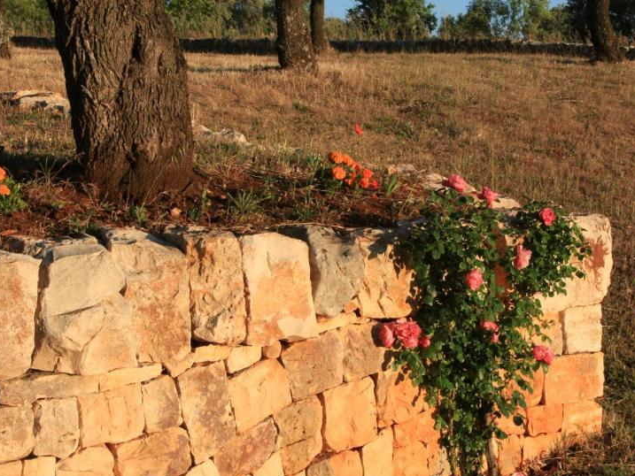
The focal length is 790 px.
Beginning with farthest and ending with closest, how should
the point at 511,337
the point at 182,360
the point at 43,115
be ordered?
the point at 43,115 > the point at 511,337 > the point at 182,360

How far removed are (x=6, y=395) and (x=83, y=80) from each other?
6.26ft

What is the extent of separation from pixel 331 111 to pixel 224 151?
5.23 m

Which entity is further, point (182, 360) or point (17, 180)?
point (17, 180)

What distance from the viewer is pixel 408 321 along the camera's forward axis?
3895 mm

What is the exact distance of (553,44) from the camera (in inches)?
730

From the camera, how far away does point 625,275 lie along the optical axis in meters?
6.48

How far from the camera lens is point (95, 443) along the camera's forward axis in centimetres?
307

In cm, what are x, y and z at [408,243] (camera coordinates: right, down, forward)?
(44, 3, 383)

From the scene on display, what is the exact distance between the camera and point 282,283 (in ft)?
11.4

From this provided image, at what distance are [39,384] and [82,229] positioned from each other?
898mm

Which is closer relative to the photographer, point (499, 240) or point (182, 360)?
point (182, 360)

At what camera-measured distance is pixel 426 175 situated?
5.42 m

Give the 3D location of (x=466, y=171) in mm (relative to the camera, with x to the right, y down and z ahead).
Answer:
(1634, -734, 8633)

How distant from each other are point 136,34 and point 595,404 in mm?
3391

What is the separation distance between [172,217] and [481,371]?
1727 millimetres

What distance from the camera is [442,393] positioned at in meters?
4.08

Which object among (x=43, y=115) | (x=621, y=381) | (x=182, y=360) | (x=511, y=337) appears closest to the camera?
(x=182, y=360)

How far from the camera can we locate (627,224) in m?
7.46

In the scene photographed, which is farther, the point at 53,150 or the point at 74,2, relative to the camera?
the point at 53,150

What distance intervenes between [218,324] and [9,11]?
3156cm

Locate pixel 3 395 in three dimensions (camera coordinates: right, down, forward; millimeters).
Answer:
(-1107, 557, 2874)

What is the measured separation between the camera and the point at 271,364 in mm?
3559
